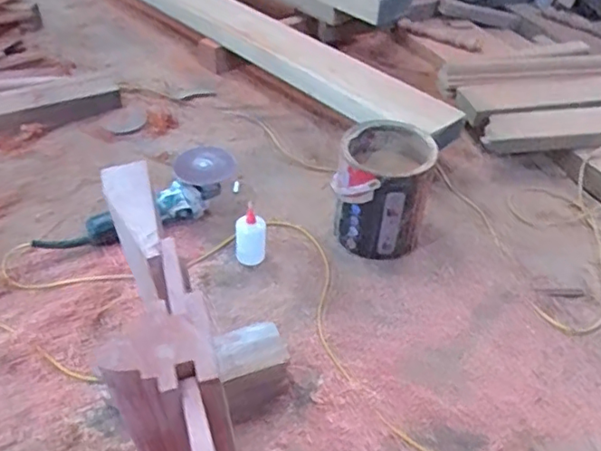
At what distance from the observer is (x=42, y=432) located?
836 millimetres

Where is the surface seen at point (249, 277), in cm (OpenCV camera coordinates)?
(-9.5, 9.6, 109.4)

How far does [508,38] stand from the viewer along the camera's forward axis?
5.735ft

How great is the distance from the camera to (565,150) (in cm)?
136.4

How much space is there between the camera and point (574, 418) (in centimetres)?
88.3

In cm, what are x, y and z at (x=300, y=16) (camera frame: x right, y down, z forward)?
(-0.1, -66.8, 189.5)

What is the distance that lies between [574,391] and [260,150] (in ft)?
2.733

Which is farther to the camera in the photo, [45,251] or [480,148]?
[480,148]

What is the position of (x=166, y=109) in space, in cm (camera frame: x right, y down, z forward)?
(-35.2, -30.7, 156.1)

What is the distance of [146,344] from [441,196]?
0.998m

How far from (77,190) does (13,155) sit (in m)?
0.240

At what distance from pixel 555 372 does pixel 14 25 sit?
1517 millimetres

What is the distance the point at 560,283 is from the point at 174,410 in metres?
0.908

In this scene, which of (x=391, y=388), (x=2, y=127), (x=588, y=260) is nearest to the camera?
(x=391, y=388)

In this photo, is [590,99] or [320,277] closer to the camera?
[320,277]

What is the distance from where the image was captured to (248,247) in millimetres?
1100

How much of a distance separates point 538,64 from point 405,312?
91.6 cm

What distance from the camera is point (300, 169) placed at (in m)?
1.379

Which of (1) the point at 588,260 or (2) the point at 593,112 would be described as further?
(2) the point at 593,112

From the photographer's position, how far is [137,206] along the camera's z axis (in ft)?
1.636

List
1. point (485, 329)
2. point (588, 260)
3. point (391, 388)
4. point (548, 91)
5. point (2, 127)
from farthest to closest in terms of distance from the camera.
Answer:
point (548, 91) > point (2, 127) > point (588, 260) > point (485, 329) > point (391, 388)

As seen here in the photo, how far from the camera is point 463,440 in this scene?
0.848m

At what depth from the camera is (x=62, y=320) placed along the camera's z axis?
966 mm
